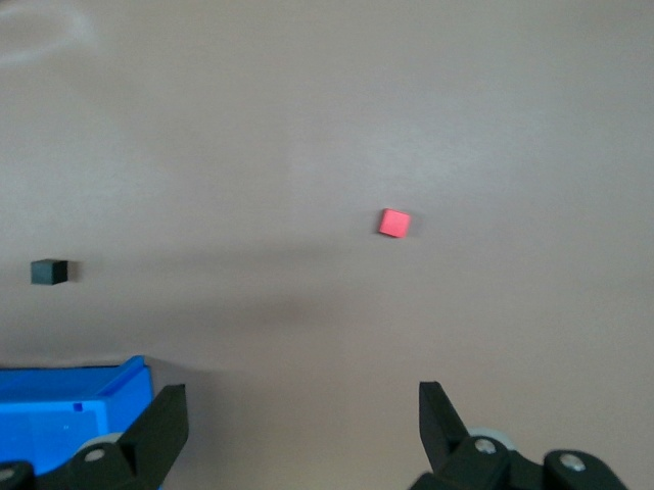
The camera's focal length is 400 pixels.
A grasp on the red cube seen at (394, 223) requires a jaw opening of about 40 millimeters.
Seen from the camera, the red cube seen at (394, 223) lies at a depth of 571 millimeters.
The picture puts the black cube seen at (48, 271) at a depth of 605 millimeters.
